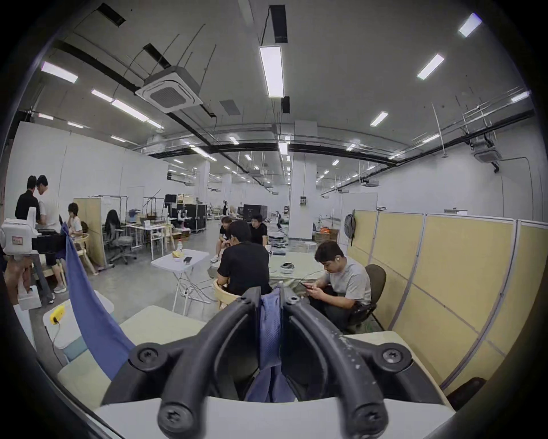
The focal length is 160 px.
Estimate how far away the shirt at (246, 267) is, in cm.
126.7
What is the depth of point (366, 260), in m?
2.190
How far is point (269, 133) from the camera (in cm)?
582.7
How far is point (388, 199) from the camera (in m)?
7.177
